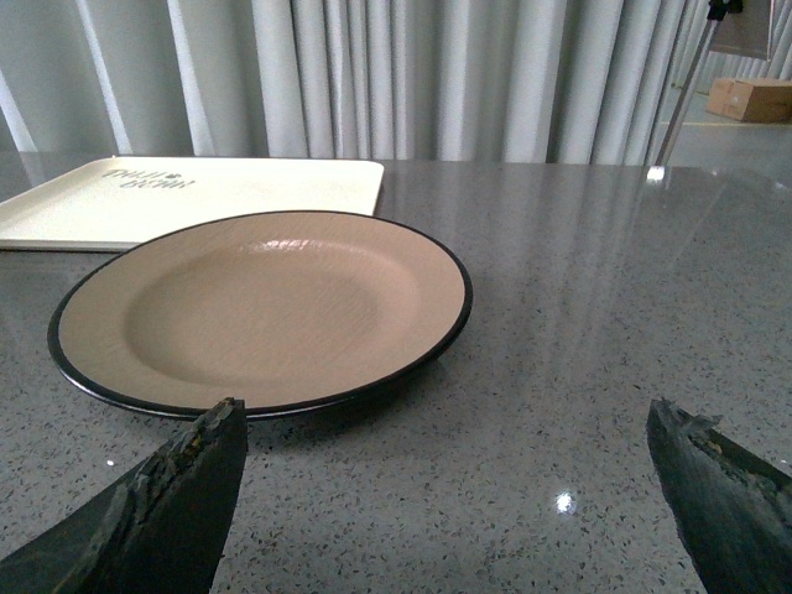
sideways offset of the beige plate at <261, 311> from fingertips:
left by 94 millimetres
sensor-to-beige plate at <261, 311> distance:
313 millimetres
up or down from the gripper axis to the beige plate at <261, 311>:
down
